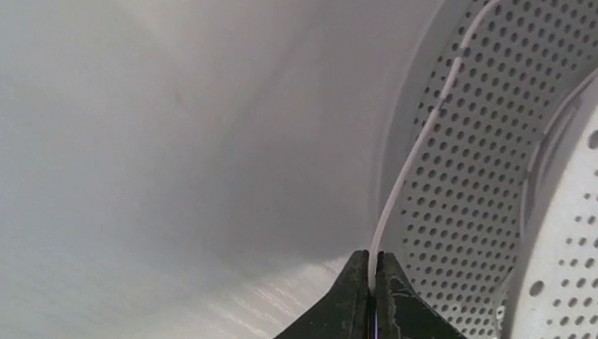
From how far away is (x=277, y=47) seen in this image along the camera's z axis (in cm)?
12.7

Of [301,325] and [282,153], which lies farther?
[282,153]

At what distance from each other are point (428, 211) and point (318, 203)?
0.04 metres

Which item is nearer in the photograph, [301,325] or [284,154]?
[301,325]

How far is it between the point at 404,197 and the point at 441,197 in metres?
0.01

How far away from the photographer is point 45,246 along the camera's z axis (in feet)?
0.42

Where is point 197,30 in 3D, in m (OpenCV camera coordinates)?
(-0.022, -0.031, 0.121)

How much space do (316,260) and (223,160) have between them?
43 mm

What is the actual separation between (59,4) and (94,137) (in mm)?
28

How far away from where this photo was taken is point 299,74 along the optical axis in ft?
0.43

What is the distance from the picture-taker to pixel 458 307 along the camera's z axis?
0.570 ft

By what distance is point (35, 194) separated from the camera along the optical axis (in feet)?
0.41

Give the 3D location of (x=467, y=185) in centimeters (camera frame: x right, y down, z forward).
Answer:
(5.3, 0.5, 15.5)

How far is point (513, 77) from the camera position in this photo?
0.15 meters

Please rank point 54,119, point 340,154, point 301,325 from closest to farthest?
point 301,325
point 54,119
point 340,154

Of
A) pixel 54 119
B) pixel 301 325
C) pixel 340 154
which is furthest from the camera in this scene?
pixel 340 154

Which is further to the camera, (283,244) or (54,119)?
(283,244)

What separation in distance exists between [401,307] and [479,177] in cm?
7.6

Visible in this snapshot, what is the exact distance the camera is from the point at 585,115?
0.09 metres

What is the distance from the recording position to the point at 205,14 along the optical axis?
121 mm

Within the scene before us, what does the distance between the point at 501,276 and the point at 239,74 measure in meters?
0.12

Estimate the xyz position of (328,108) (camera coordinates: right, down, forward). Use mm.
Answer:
(8, -16, 137)

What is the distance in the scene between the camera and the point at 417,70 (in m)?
0.14
